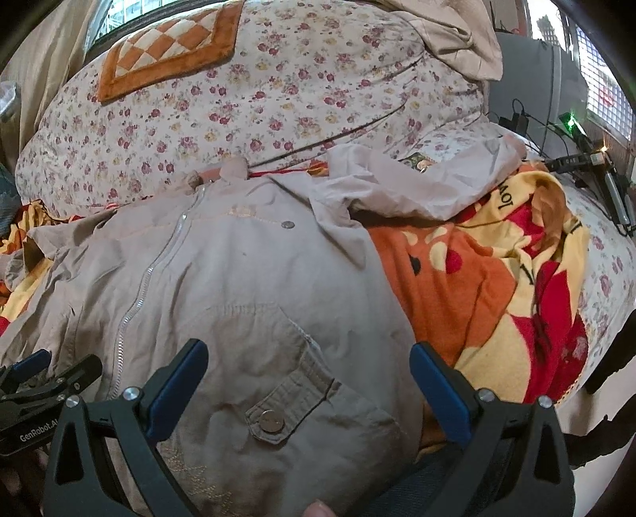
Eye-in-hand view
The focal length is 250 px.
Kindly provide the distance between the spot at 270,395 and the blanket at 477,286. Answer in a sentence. The direct distance between the spot at 270,395 and the blanket at 477,286 works out to 7.5 in.
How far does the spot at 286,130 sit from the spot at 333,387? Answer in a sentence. The actual distance between the spot at 333,387 and the spot at 286,130 is close to 18.9 in.
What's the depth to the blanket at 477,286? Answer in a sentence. The blanket at 477,286 has a depth from the camera of 7.1 in.
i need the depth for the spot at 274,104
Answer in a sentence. The distance from the camera to the spot at 274,104 is 17.3 in.
